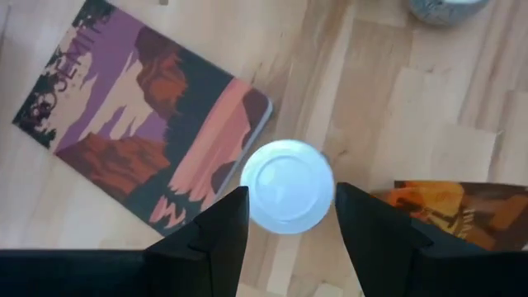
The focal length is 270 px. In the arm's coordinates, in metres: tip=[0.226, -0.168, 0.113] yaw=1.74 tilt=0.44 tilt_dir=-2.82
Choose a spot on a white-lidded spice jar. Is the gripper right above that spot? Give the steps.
White-lidded spice jar: at (287, 186)
Going straight down, the gripper lands at: (290, 194)
Offset right in the image ≈ -0.001 m
Offset up in the image ≈ 0.004 m
Image right, in the arm's axes = (cos(yaw), sin(yaw)) = (cos(1.74), sin(1.74)) = (-0.168, 0.986)
Image up, in the arm's axes = (-sin(yaw), cos(yaw)) = (-0.986, -0.168)
Move = offset right * image right + offset up * image up = -0.001 * (-0.168, 0.986) + 0.004 * (-0.986, -0.168) = (-0.004, -0.002) m
New position = tip + move = (0.226, -0.168) + (-0.004, -0.002) = (0.222, -0.170) m
Length of the move = sqrt((-0.004)^2 + (-0.002)^2) = 0.004 m
Lined up (within 0.02 m)? 0.004 < 0.02, so yes
